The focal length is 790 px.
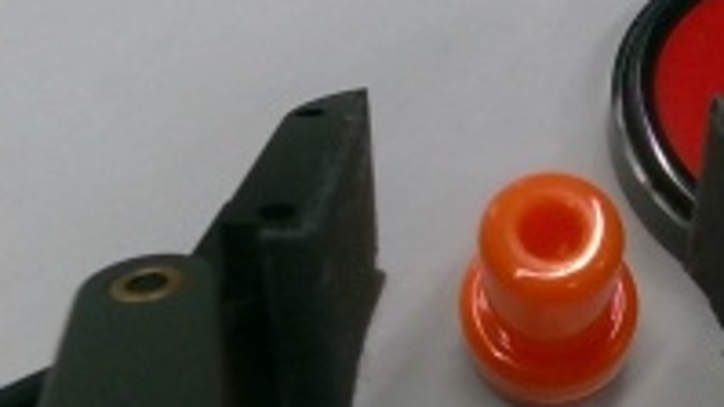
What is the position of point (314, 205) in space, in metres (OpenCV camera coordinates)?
(-0.004, 0.000, 0.075)

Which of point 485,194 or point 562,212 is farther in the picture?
point 485,194

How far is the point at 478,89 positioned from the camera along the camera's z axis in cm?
14.8

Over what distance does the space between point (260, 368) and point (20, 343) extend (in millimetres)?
79

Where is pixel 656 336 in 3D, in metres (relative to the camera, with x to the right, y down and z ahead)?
(0.046, 0.021, 0.118)

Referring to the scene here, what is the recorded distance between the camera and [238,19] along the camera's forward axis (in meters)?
0.166

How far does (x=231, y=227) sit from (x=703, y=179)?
0.056 meters

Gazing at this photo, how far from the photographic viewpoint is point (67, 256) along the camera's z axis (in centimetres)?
14.5

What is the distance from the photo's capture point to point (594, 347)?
106mm

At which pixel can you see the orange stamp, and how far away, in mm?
(547, 288), 91 mm

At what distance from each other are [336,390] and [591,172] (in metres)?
0.076

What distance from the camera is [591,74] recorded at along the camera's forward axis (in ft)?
0.475

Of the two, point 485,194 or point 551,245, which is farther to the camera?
point 485,194

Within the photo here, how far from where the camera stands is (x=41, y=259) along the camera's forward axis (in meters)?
0.146

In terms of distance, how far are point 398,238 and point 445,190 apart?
12 millimetres

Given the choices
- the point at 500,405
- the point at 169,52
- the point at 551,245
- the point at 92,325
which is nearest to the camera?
the point at 92,325

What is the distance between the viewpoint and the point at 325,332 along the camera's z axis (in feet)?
0.241

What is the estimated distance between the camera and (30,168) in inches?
6.15
